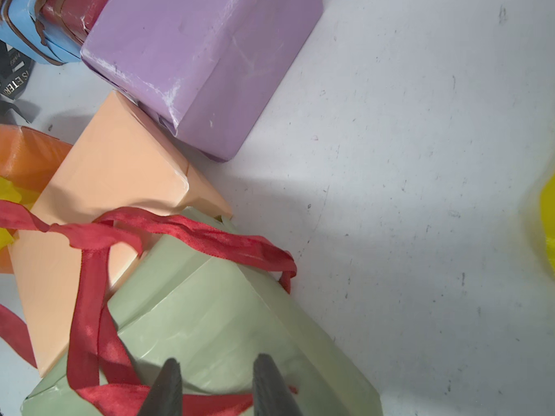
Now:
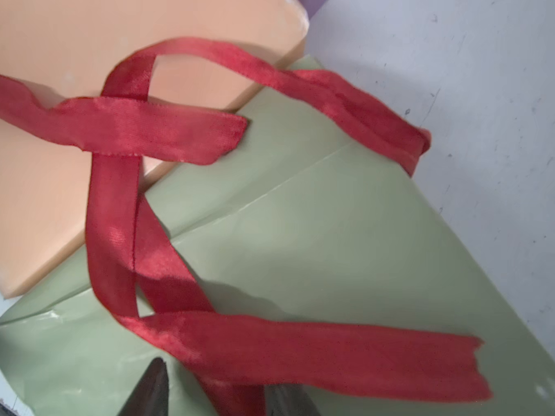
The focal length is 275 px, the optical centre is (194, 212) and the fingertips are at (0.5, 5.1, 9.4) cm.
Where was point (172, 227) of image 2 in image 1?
[119, 323]
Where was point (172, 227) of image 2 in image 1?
[119, 323]
